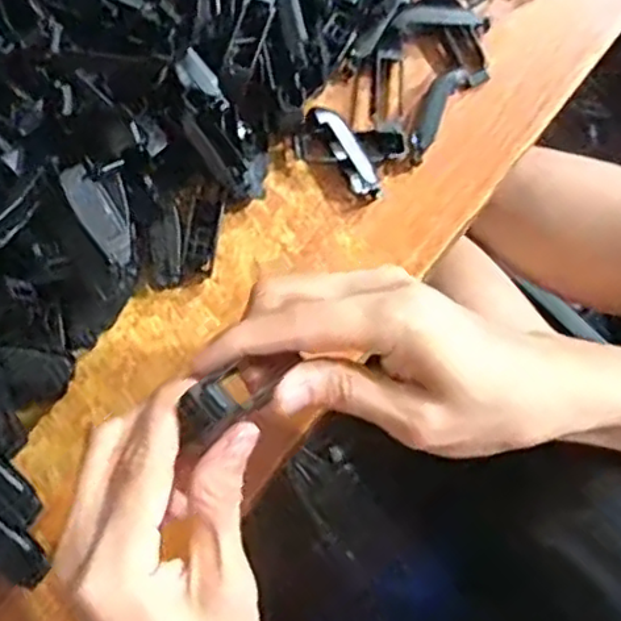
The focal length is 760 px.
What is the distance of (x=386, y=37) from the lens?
0.386 m

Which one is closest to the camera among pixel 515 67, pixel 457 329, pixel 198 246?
pixel 457 329

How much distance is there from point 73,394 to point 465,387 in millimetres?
194

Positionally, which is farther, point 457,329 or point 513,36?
point 513,36

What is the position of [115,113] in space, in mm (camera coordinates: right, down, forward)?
(-91, -92, 334)

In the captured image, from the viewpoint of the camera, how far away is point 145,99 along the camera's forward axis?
33.7 centimetres

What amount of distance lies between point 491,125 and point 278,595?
504 millimetres

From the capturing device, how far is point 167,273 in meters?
0.362

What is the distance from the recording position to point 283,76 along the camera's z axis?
1.162ft

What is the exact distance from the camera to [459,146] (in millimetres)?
402

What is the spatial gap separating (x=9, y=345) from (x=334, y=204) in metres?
0.172

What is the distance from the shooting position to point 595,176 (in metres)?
0.489

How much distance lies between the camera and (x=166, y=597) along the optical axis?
0.257 metres

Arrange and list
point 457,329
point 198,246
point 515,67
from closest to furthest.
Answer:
1. point 457,329
2. point 198,246
3. point 515,67

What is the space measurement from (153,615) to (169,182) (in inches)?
7.29

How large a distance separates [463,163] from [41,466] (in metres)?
0.259

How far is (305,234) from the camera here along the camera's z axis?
387 mm

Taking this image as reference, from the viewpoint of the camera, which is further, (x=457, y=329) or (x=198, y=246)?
(x=198, y=246)

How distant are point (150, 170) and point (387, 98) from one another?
0.433 feet

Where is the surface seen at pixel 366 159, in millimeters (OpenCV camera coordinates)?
(28, -77, 378)

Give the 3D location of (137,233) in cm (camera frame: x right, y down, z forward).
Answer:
(-8.3, -3.8, 35.5)

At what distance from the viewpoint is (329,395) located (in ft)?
0.909
